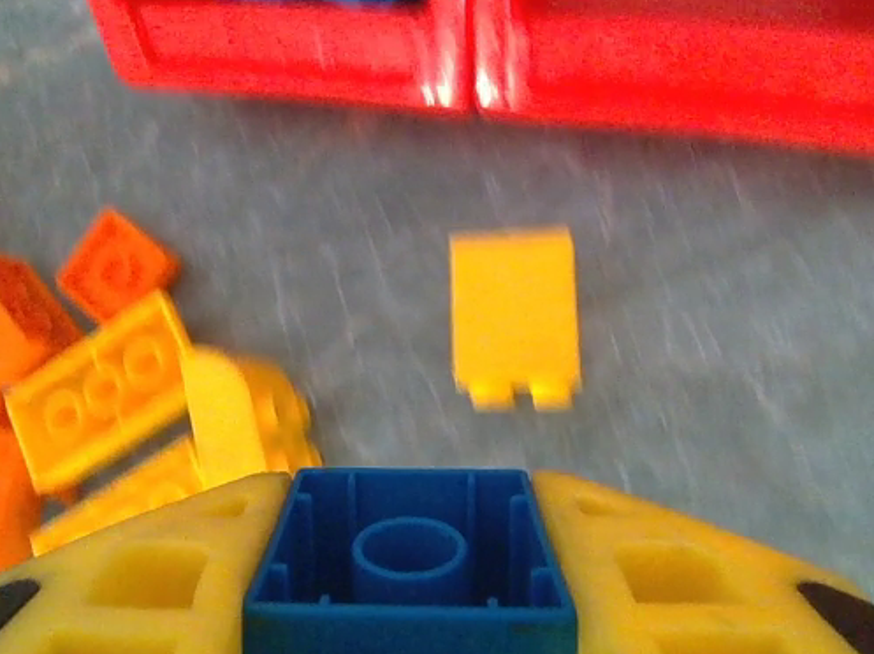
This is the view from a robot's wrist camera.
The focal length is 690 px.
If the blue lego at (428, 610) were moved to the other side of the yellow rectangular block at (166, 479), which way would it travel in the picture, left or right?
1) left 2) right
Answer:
1
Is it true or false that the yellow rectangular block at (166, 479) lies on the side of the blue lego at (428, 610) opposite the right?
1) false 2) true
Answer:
2
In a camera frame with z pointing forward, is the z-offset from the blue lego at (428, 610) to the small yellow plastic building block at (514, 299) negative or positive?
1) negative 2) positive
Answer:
2
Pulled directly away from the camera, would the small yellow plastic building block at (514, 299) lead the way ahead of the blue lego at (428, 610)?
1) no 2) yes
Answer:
2
